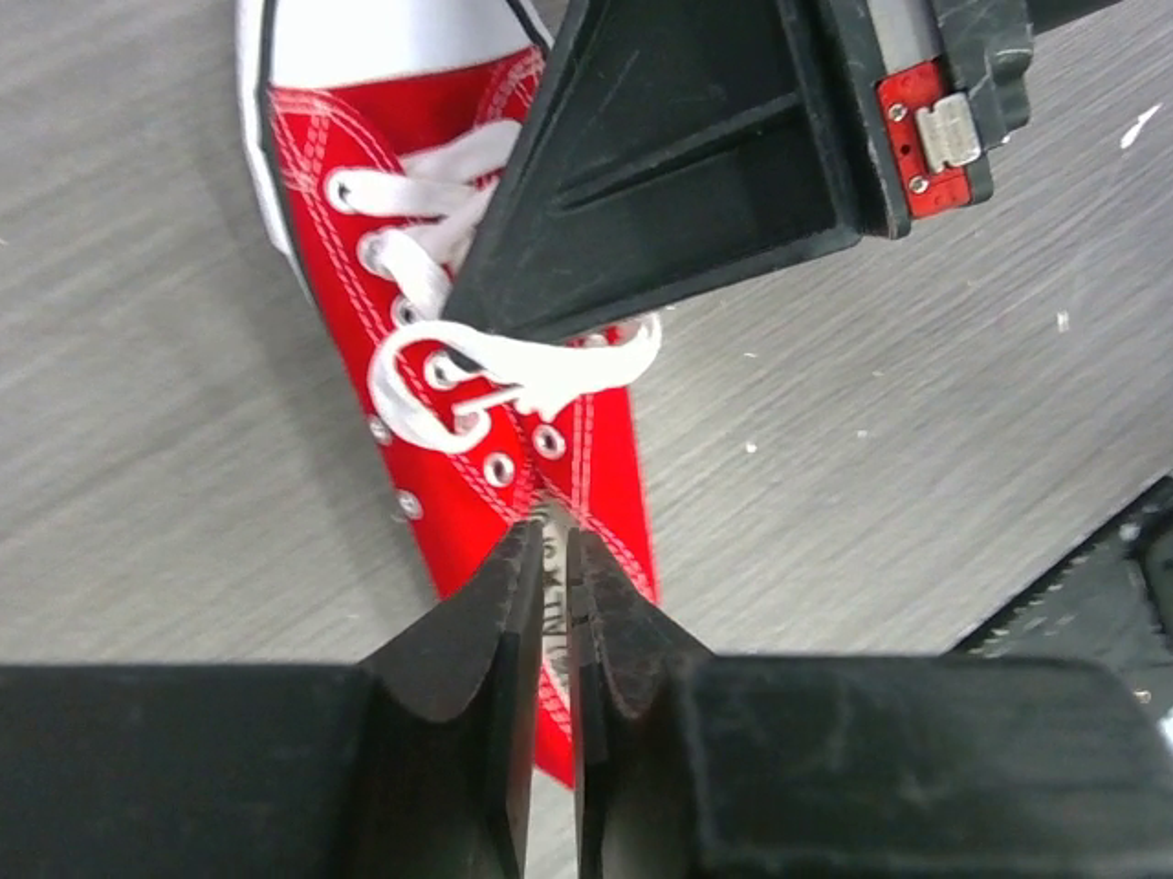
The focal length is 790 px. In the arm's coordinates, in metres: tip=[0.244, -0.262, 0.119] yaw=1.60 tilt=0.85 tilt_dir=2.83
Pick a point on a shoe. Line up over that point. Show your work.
Shoe: at (389, 83)
Going straight down, the gripper lands at: (470, 493)
Offset right in the image ≈ -0.019 m
Offset up in the image ≈ 0.101 m
Image right, in the arm's axes = (cos(yaw), sin(yaw)) = (cos(1.60), sin(1.60)) = (-0.029, 1.000)
Image up, in the arm's axes = (-sin(yaw), cos(yaw)) = (-1.000, -0.029)
Move = offset right × image right + offset up × image up = -0.019 × (-0.029, 1.000) + 0.101 × (-1.000, -0.029) = (-0.100, -0.022) m
Target = tip + move = (0.244, -0.262) + (-0.100, -0.022) = (0.144, -0.284) m
Length of the move = √((-0.100)² + (-0.022)²) = 0.102 m
Lined up to begin with (within 0.02 m)? 0.102 ≥ 0.02, so no
